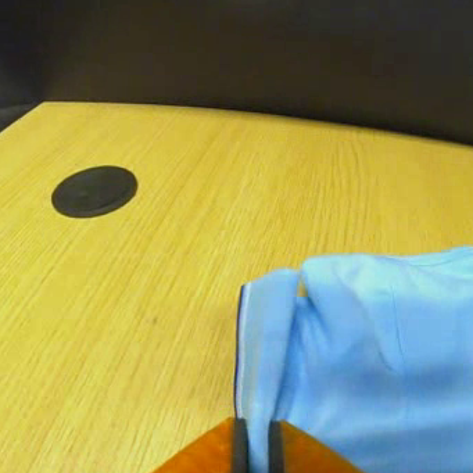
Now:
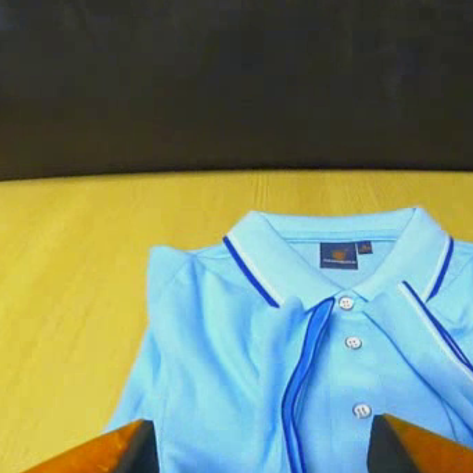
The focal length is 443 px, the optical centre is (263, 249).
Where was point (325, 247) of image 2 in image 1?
out of view
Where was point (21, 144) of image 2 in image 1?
[189, 56]
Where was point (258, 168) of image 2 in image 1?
out of view
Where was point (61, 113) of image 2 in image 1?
[272, 21]
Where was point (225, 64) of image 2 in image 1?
out of view
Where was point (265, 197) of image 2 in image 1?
out of view
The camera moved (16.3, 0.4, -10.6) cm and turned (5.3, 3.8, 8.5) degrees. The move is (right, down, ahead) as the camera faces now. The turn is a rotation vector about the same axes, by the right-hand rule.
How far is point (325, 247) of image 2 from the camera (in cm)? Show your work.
Same point in image 1: out of view, so can't triangulate
Depth ≈ 31.9 cm
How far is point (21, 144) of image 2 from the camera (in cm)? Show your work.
Same point in image 1: (189, 56)
Lens distortion: too large to triangulate
Depth ≈ 41.6 cm
